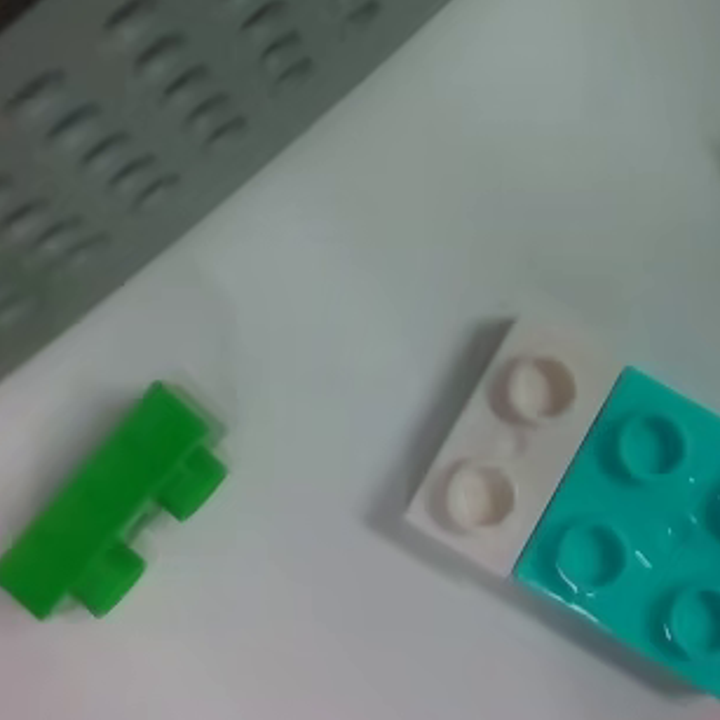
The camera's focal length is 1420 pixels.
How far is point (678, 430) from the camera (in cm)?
18.4
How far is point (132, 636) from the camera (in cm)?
18.8
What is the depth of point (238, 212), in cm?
19.7
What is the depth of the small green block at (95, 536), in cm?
17.3
